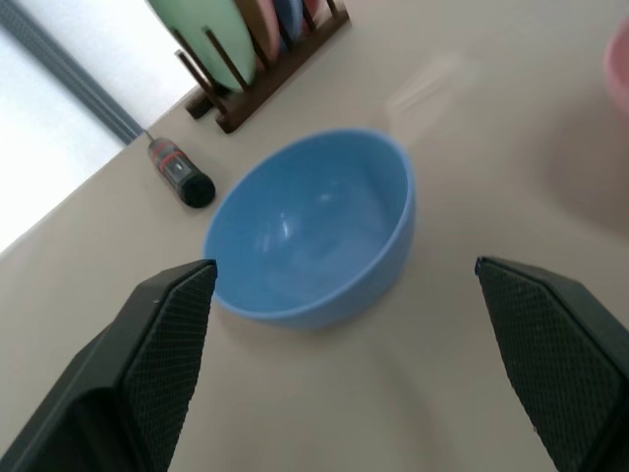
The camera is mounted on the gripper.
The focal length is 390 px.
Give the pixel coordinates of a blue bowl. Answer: x=314, y=231
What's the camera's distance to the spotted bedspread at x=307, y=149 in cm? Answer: not in frame
